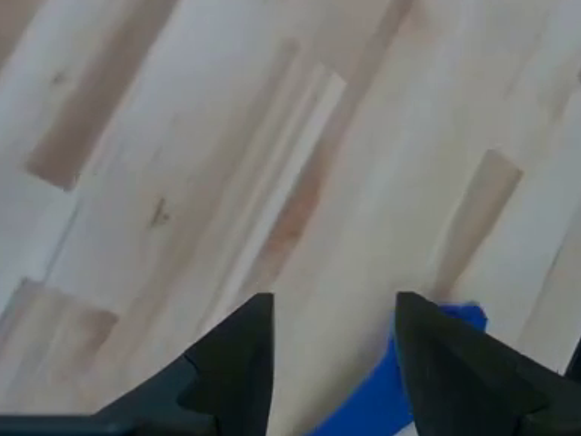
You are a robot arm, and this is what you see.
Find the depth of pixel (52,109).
8 in
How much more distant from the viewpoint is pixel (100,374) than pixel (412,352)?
5 in
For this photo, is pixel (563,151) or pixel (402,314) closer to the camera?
Pixel (402,314)
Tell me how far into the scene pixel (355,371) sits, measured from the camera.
11 in
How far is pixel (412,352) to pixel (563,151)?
11 in
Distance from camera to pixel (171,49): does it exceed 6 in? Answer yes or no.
Yes
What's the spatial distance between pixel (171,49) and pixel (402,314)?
7 in
